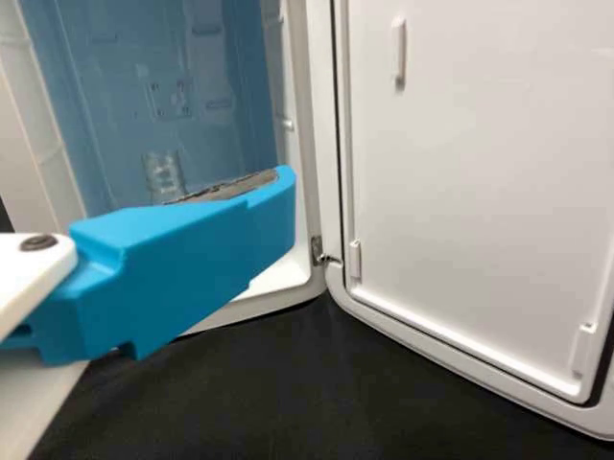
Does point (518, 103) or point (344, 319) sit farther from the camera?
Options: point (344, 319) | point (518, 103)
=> point (344, 319)
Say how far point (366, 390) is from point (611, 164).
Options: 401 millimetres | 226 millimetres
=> 226 millimetres
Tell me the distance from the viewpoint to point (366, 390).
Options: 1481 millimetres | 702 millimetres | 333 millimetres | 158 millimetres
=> 333 millimetres
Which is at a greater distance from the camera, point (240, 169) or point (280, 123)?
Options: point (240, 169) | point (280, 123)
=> point (240, 169)
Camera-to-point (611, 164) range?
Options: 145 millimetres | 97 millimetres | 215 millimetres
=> 215 millimetres
